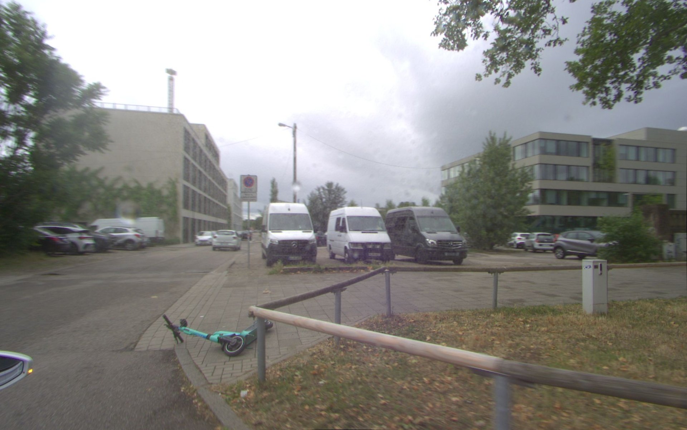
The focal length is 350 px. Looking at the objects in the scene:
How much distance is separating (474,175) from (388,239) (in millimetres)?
17675

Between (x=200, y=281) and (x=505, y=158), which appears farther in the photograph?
(x=505, y=158)

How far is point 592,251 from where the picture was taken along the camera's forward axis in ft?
59.4

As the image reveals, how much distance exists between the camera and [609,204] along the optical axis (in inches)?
2255

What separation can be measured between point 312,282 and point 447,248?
7113 mm

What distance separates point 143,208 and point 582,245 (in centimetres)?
3534

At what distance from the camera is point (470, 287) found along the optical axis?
877 cm

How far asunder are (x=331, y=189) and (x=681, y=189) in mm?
60047

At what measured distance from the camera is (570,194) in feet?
196

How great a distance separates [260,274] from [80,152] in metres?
10.4

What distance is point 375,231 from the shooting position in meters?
14.7

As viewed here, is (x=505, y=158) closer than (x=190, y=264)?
No

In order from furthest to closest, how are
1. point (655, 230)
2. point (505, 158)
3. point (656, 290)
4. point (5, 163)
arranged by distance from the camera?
point (505, 158) → point (655, 230) → point (5, 163) → point (656, 290)

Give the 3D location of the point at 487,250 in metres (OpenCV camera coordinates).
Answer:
(11.41, 2.21, 27.90)

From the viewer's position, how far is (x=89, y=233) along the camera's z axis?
19.7 m

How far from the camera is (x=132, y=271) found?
11973mm

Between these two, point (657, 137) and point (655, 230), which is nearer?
point (655, 230)

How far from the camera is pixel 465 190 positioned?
28.3m

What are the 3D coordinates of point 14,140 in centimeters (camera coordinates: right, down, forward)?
(-1301, -308, 1385)

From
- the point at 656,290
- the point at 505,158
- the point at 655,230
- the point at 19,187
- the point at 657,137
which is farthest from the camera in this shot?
the point at 657,137

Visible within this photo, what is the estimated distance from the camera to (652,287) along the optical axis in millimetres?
9078

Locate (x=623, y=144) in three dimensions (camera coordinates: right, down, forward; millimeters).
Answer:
(46088, -12276, 58017)

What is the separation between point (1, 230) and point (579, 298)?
772 inches
